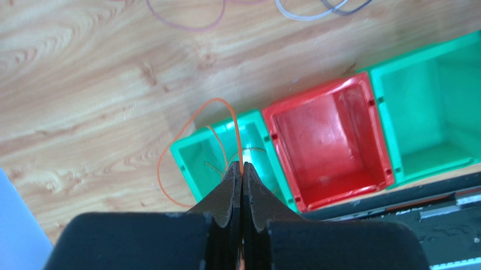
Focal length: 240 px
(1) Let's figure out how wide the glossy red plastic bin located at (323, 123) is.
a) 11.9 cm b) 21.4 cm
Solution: a)
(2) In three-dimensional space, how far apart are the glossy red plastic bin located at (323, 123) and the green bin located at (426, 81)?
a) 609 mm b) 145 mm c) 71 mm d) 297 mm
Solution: b)
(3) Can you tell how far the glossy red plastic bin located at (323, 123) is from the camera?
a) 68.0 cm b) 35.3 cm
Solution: b)
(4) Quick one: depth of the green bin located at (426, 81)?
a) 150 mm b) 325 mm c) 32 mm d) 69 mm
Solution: b)
